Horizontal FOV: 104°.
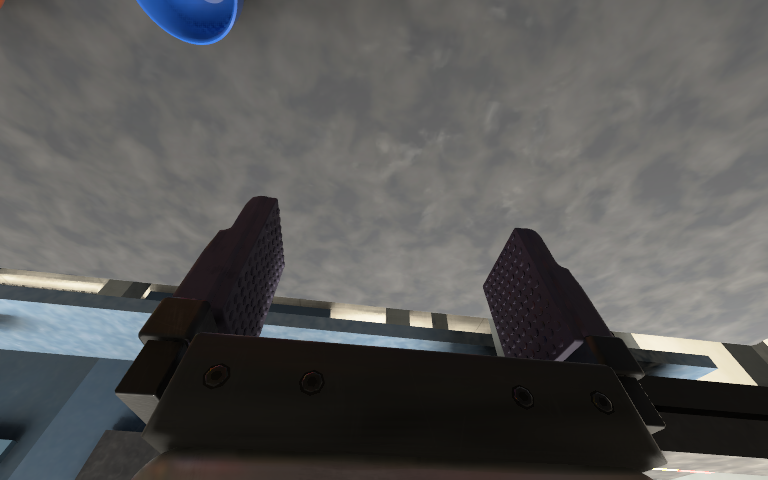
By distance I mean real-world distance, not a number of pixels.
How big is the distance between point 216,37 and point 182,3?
54mm

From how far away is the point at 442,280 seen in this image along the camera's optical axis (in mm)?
505

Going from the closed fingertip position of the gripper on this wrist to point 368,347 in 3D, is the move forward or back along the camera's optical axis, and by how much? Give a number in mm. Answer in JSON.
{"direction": "back", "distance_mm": 66}

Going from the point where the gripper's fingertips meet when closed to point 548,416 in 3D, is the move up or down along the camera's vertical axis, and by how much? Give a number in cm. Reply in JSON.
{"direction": "down", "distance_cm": 3.2}

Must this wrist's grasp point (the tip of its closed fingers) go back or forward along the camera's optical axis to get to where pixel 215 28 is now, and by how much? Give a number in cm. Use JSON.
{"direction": "forward", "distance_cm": 12.4}

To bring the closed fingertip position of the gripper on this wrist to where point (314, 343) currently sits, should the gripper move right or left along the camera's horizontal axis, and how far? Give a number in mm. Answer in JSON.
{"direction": "left", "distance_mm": 19}

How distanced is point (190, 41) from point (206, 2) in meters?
0.049

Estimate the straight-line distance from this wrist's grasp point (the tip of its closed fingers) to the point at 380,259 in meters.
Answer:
0.345

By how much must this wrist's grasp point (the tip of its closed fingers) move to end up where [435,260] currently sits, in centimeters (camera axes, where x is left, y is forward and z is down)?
(-7.7, 34.1, 2.9)

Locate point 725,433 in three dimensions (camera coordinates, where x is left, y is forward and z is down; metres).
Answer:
(-0.791, 0.694, 0.448)

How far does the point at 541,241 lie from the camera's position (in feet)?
0.385

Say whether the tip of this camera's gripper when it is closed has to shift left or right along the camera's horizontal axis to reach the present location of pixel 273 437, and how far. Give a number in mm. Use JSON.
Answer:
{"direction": "left", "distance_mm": 23}

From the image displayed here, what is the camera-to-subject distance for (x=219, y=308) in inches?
2.98

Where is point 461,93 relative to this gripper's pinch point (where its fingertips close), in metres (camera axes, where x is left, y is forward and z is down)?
(-0.075, 0.176, -0.153)

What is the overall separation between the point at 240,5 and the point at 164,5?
6.4 centimetres

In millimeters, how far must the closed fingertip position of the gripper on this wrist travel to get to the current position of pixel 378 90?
236

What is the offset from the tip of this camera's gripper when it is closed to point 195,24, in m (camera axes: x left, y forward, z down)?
(0.163, 0.122, -0.185)

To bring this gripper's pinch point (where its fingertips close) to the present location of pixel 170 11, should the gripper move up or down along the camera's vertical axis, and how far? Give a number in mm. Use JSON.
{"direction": "up", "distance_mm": 188}

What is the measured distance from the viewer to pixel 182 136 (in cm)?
34.7

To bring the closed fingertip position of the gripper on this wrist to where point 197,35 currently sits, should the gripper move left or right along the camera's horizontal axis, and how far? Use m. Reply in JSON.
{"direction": "left", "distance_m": 0.156}
